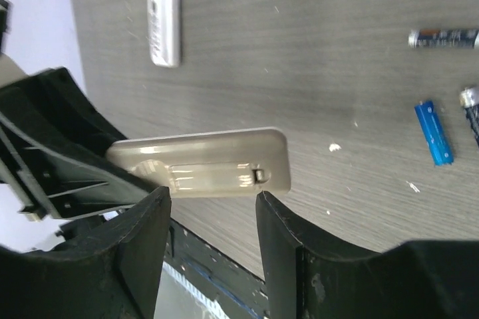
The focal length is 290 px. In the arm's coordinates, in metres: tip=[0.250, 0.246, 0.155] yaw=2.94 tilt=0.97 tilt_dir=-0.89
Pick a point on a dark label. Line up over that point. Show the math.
Dark label: pixel (476, 112)
Where the gripper would land: (274, 169)
Offset right in the picture ≈ 0.078 m
Offset up in the picture ≈ 0.037 m
Picture right, in the arm's axes = (cos(yaw), sin(yaw)) = (cos(2.94), sin(2.94)) = (-0.980, 0.200)
Picture up, in the arm's axes = (-sin(yaw), cos(yaw)) = (-0.200, -0.980)
Move = offset right × picture right + offset up × picture up = 0.078 × (-0.980, 0.200) + 0.037 × (-0.200, -0.980) = (-0.084, -0.021) m
Target = tip + move = (0.250, 0.246) + (-0.084, -0.021) = (0.166, 0.225) m
Length of the move = √((-0.084)² + (-0.021)²) = 0.087 m
Already lined up (within 0.02 m)? 0.087 ≥ 0.02, so no
